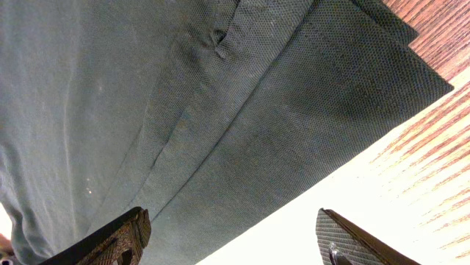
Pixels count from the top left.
From the tips of the fingers, how far is it to the black garment at pixel x=188, y=106? -> 85 mm
